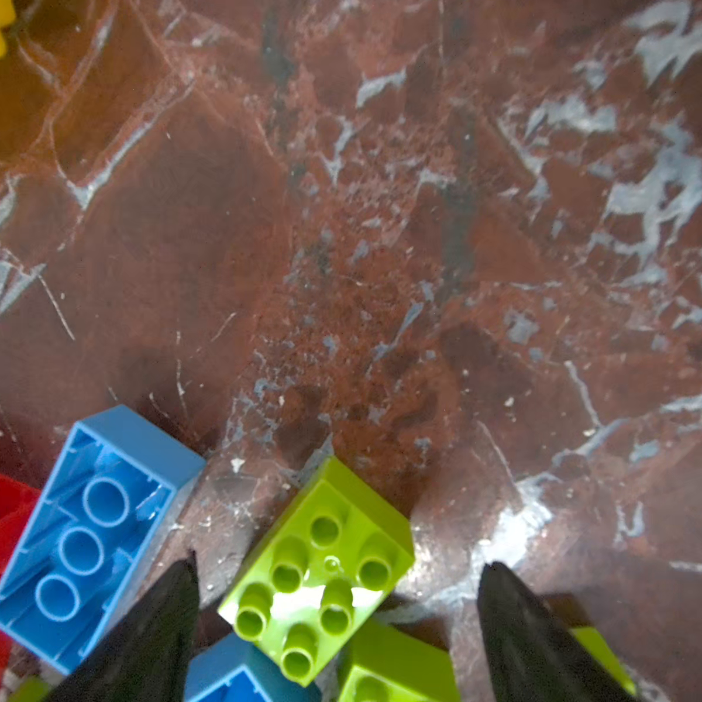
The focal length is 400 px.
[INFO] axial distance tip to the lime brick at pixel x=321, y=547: 0.5 centimeters
